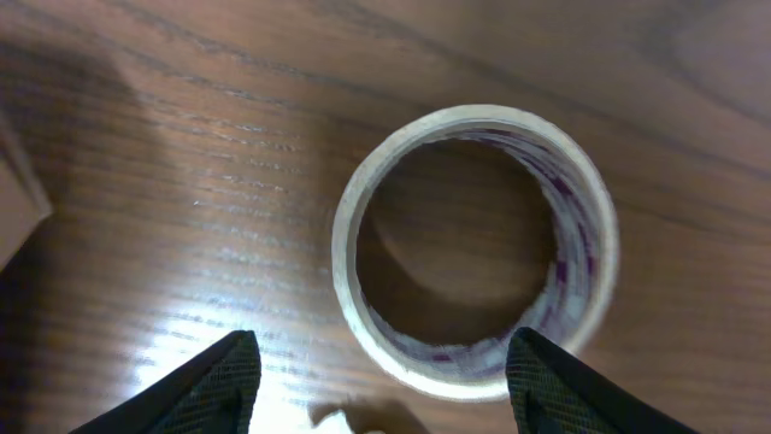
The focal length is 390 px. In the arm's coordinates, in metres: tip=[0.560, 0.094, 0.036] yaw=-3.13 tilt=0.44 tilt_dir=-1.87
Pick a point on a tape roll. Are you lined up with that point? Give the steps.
Tape roll: at (453, 373)
Where the gripper would land: (370, 330)
Offset right in the image ≈ 0.028 m
Offset up in the image ≈ -0.016 m
Image right, in the arm's axes = (cos(yaw), sin(yaw)) = (cos(-3.13), sin(-3.13)) = (-1.000, -0.012)
Image up, in the arm's axes = (-sin(yaw), cos(yaw)) = (0.012, -1.000)
Move = offset right × image right + offset up × image up = 0.028 × (-1.000, -0.012) + (-0.016) × (0.012, -1.000) = (-0.028, 0.016) m
Goal = tip + move = (0.560, 0.094) + (-0.028, 0.016) = (0.532, 0.110) m
Distance to move = √((-0.028)² + 0.016²) = 0.032 m
Lined up (within 0.02 m)? 0.032 ≥ 0.02, so no
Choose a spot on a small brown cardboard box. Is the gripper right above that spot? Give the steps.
Small brown cardboard box: at (25, 209)
Where the gripper would land: (370, 330)
Offset right in the image ≈ -0.108 m
Offset up in the image ≈ 0.035 m
Image right, in the arm's axes = (cos(yaw), sin(yaw)) = (cos(-3.13), sin(-3.13)) = (-1.000, -0.012)
Image up, in the arm's axes = (-sin(yaw), cos(yaw)) = (0.012, -1.000)
Move = offset right × image right + offset up × image up = -0.108 × (-1.000, -0.012) + 0.035 × (0.012, -1.000) = (0.108, -0.034) m
Goal = tip + move = (0.560, 0.094) + (0.108, -0.034) = (0.668, 0.060) m
Distance to move = √(0.108² + (-0.034)²) = 0.113 m
Lined up (within 0.02 m)? 0.113 ≥ 0.02, so no
